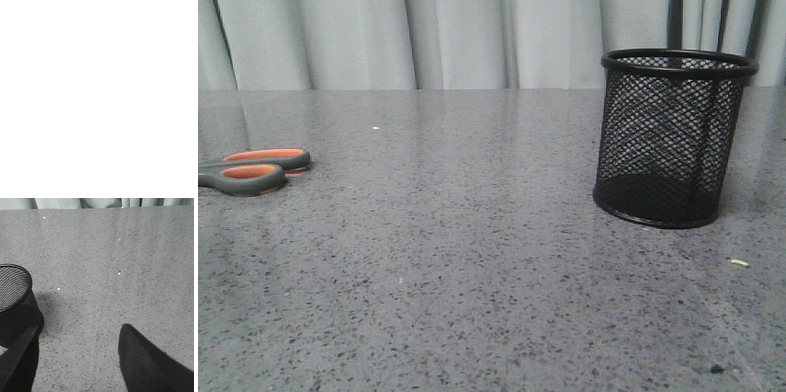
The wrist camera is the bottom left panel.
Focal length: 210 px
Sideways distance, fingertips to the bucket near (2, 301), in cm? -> left 12.4 cm
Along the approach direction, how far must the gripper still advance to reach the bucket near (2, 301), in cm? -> roughly 21.9 cm
